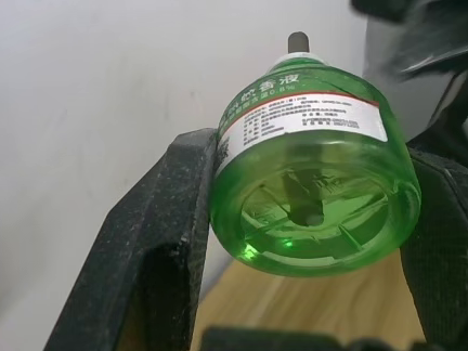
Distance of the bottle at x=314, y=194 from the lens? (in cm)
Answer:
Approximately 7.8 centimetres
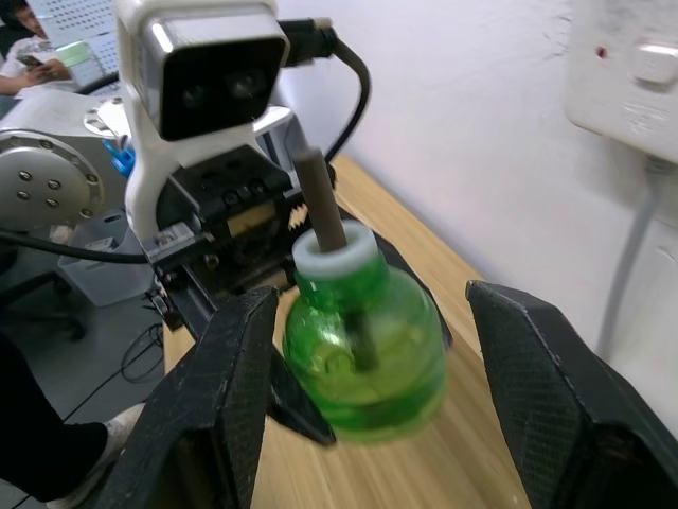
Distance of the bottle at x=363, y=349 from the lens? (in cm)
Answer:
Approximately 11.0 centimetres
